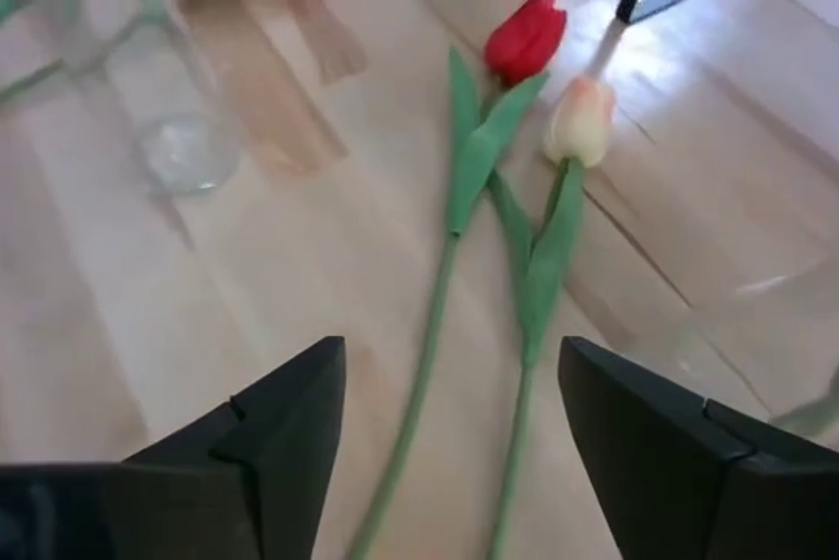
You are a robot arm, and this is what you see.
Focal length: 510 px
nearest fingertip candidate the green stem at [365, 534] vs the red tulip at [524, 41]: the green stem
the long leaf at [490, 139] horizontal offset from tool tip: right by 1 inch
fingertip plane to the long leaf at [490, 139]: 6 inches
fingertip-to-yellow tulip at [580, 129] displacement: right by 3 inches / up by 1 inch / forward by 6 inches
